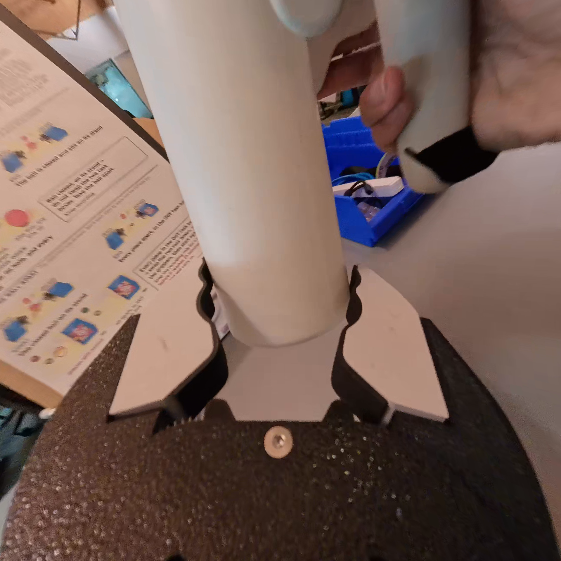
Which is closer to the camera if you compare the surface at <195, 171> and the surface at <177, 249>? -> the surface at <195, 171>
Work out how far the surface at <474, 420> is from the camera's viewpoint. -> about 56 mm
Tell me the distance from the viewpoint to the surface at <454, 545>. -> about 37 mm
Distance of the surface at <9, 507> from the lens? -> about 387 mm
How far back from the lens is the surface at <351, 86>? -> about 143 mm
Could you estimate how far the surface at <312, 124> is from the camera? -> about 87 mm
Compute the norm of the vector from the surface at <351, 86> to the surface at <474, 420>. -> about 175 mm
